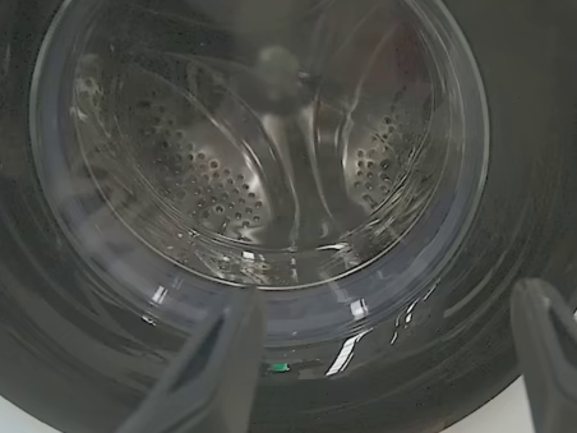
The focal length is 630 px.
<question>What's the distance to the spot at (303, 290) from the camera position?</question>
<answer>The camera depth at the spot at (303, 290) is 50.4cm.</answer>
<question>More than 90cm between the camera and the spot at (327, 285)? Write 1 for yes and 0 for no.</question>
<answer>0</answer>
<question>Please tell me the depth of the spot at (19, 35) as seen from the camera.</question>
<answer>The depth of the spot at (19, 35) is 42.0cm.</answer>
